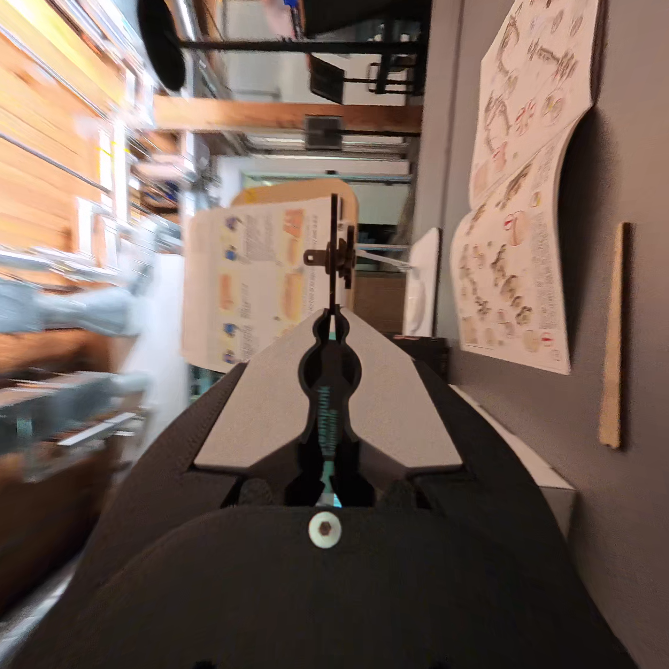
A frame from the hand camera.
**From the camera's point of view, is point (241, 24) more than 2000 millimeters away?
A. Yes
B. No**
A

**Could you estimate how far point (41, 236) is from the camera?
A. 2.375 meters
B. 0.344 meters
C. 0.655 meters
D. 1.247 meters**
A

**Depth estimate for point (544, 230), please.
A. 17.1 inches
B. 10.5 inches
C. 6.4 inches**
C

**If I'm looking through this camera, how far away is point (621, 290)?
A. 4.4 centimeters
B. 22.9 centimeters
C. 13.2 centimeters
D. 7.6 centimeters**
C

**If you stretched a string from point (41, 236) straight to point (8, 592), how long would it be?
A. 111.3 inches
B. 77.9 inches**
A

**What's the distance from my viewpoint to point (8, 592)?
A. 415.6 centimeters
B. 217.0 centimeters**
B

